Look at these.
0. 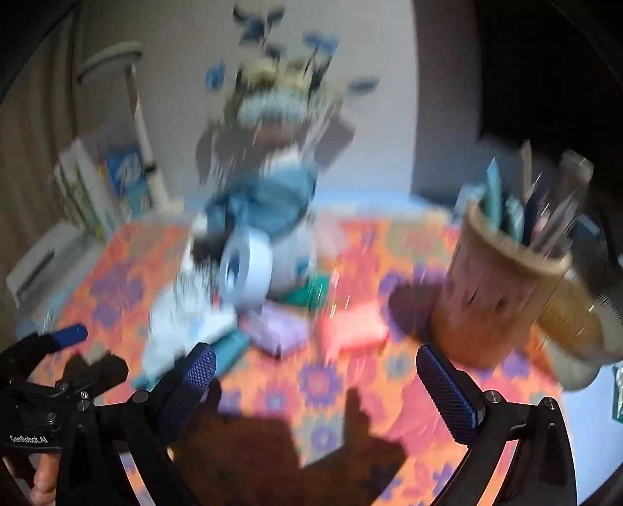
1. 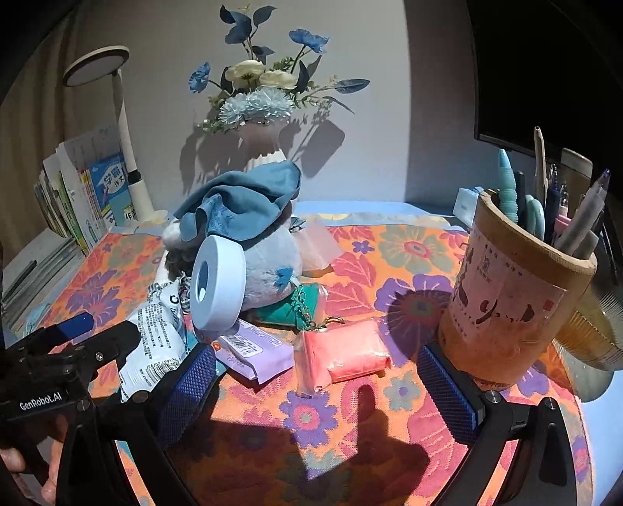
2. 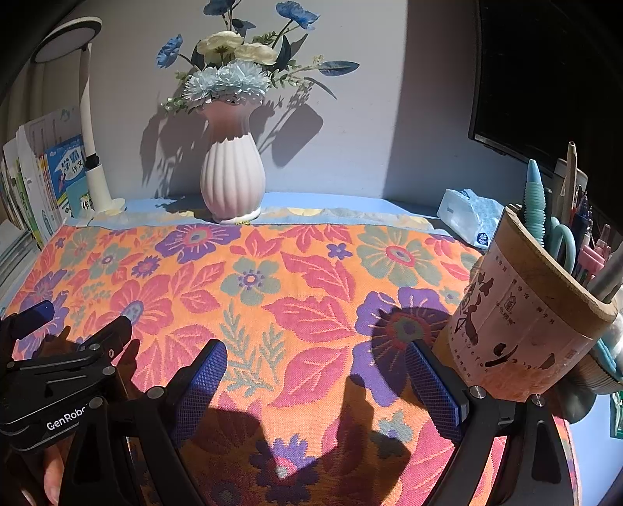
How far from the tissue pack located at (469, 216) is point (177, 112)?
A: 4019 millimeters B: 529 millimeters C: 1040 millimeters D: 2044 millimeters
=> B: 529 millimeters
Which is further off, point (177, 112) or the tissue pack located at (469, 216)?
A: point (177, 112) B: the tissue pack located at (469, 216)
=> A: point (177, 112)
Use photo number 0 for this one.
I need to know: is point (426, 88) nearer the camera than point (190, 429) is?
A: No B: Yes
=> A: No
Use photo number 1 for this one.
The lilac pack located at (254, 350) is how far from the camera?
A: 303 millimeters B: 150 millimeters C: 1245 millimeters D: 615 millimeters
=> B: 150 millimeters
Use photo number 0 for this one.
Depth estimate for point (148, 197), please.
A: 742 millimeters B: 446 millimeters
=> B: 446 millimeters
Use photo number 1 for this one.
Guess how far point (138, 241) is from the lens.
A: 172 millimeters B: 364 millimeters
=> B: 364 millimeters
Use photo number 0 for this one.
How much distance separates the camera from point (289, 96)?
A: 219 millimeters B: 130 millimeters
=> A: 219 millimeters
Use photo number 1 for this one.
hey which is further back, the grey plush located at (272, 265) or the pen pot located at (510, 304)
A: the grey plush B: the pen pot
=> A: the grey plush
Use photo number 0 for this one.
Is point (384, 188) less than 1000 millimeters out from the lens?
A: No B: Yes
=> B: Yes
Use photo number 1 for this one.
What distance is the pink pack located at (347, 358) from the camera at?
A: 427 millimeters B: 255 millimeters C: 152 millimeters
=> C: 152 millimeters
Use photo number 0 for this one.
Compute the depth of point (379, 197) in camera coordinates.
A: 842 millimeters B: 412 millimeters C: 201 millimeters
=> B: 412 millimeters
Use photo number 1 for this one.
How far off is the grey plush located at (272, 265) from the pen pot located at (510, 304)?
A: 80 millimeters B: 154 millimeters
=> B: 154 millimeters
